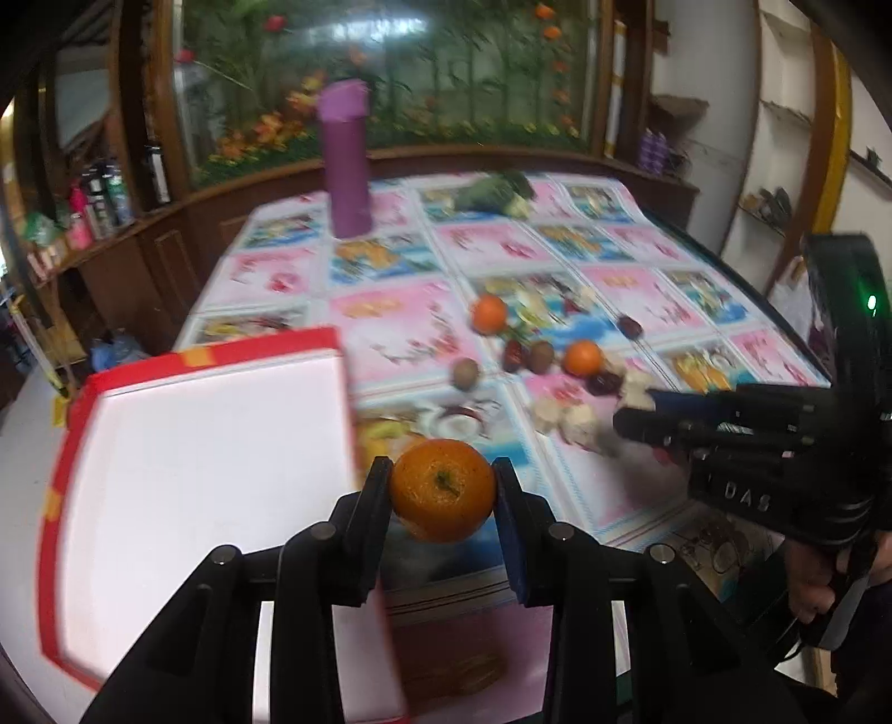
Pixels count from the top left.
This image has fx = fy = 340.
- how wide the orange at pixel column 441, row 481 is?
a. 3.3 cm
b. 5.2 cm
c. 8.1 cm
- a
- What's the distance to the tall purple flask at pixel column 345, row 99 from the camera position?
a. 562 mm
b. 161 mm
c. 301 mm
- c
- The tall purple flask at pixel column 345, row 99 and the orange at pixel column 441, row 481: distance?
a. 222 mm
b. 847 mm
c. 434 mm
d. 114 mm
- c
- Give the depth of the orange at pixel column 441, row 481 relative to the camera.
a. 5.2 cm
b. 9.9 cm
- b
